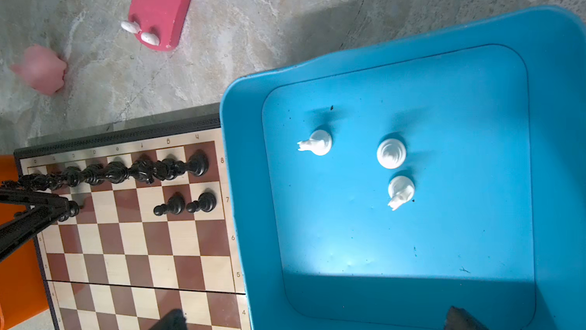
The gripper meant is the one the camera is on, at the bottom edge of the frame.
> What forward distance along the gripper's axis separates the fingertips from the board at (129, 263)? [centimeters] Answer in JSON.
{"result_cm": 13.7}
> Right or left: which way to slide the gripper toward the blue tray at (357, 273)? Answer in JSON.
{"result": "right"}
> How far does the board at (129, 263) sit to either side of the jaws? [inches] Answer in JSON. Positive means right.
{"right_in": -7.2}
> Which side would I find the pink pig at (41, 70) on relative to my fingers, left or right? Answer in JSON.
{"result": "left"}
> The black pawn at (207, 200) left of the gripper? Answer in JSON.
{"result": true}
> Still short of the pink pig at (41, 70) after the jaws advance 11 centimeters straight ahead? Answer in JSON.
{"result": true}
